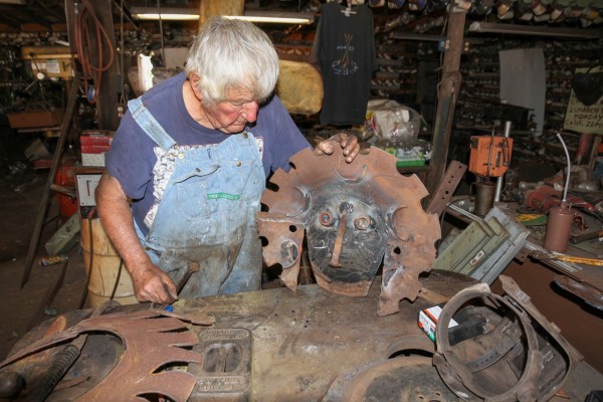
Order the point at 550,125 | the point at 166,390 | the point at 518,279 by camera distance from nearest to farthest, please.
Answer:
the point at 166,390
the point at 518,279
the point at 550,125

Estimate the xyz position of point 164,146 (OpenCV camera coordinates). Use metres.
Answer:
(-0.58, -0.23, 1.64)

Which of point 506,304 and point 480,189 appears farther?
point 480,189

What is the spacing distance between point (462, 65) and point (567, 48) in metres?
2.47

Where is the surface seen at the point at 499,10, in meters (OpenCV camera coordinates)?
(2.28, -2.19, 4.46)

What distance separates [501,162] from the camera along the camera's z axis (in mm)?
2977

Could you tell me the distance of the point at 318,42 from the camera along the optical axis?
414 centimetres

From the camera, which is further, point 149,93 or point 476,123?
point 476,123

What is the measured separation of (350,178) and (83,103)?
26.5 feet

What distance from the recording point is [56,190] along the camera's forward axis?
12.7 feet

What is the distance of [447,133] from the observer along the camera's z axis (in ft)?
12.5

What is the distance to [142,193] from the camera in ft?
5.59

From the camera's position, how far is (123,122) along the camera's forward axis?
5.37 ft

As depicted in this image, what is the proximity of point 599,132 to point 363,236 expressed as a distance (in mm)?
5543

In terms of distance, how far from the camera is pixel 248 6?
4867mm

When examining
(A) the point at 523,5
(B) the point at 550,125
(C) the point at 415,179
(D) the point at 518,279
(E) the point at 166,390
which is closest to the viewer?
(E) the point at 166,390

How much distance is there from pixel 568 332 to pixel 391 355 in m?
1.73

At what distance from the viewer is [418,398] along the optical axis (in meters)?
1.15

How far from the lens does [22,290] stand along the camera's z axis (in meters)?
4.06

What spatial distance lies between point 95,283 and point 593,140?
523 cm

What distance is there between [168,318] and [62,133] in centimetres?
322

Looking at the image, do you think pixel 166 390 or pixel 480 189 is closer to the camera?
pixel 166 390

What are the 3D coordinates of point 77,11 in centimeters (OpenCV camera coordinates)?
(-182, -154, 315)
